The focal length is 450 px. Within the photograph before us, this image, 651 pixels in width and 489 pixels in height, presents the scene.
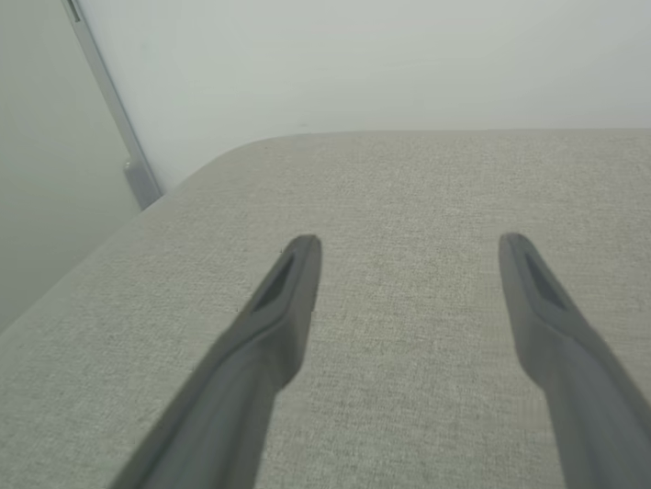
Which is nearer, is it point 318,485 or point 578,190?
point 318,485

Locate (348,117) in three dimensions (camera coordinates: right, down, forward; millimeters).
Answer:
(37, -206, 728)

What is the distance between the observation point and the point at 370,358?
0.799ft

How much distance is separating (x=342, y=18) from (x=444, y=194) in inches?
16.01

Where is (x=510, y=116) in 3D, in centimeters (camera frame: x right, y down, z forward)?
(27.1, -19.0, 61.7)

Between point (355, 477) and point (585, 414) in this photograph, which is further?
point (355, 477)

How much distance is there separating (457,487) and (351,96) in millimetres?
618

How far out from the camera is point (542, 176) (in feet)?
1.13

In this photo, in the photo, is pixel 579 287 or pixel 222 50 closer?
pixel 579 287

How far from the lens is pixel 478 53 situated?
23.05 inches

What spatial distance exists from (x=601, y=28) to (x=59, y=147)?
833 mm

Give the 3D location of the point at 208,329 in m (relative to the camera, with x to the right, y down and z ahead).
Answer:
(-0.068, 0.051, 0.295)

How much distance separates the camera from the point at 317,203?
15.29 inches

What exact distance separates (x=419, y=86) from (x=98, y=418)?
0.56 metres

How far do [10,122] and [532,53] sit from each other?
0.75 metres

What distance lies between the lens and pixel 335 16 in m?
0.64

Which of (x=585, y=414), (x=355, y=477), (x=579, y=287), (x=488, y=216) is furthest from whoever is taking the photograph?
(x=488, y=216)

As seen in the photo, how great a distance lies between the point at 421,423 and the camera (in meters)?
0.21

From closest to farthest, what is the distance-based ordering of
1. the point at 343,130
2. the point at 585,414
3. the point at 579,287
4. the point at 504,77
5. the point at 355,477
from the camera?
1. the point at 585,414
2. the point at 355,477
3. the point at 579,287
4. the point at 504,77
5. the point at 343,130

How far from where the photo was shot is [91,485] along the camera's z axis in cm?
23.8

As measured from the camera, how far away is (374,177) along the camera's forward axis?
0.41m

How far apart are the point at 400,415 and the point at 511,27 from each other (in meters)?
0.54

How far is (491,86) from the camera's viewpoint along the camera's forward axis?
60.5 centimetres
